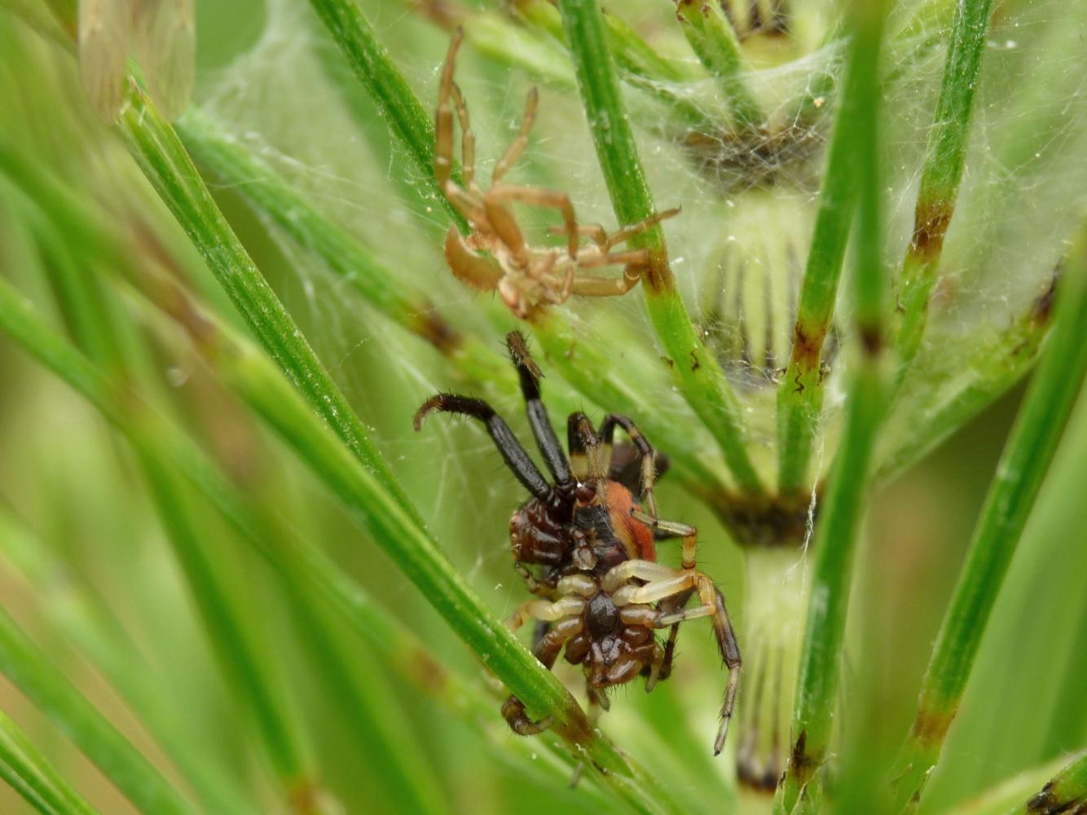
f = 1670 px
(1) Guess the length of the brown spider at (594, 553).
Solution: 1.2 cm
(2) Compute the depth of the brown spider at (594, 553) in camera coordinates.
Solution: 4.5 cm
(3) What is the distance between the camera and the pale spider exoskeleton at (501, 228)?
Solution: 4.3 cm
